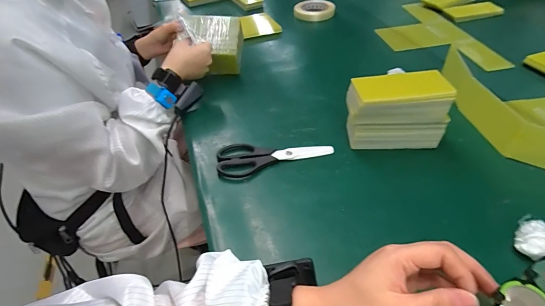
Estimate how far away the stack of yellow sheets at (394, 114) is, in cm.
54.9
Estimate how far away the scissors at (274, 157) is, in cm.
56.4
